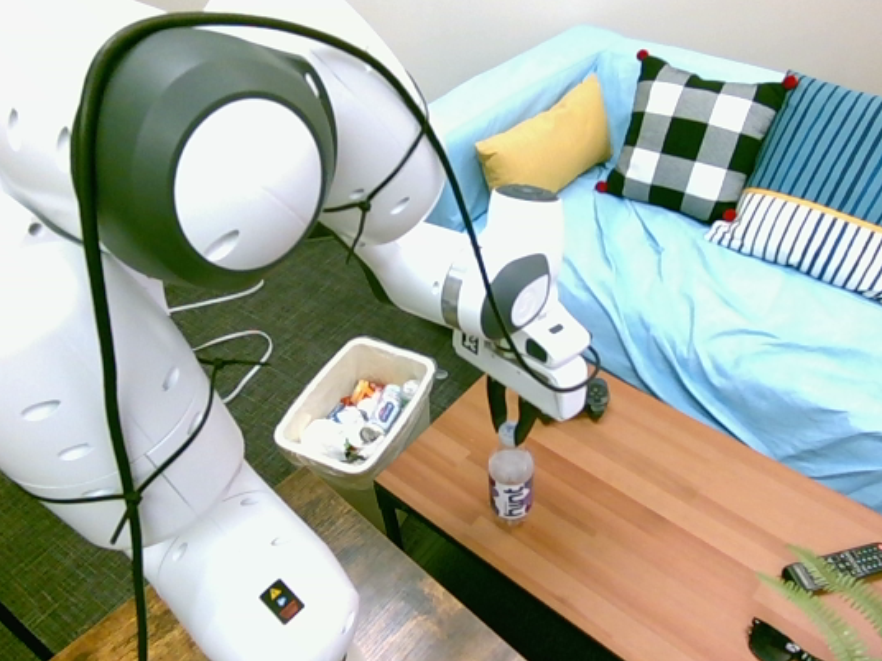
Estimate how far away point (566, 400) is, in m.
0.733
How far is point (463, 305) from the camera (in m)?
0.616
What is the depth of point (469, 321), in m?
0.624
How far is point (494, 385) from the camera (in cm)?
84.4
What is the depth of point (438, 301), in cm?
63.2
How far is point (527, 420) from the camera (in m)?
0.831
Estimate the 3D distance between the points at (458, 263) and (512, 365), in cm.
20.3
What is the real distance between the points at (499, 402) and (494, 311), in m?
0.262
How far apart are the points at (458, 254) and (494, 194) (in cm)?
8.6
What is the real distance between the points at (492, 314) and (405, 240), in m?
0.121
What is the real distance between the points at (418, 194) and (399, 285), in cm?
23.4
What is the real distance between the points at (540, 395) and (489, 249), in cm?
21.8
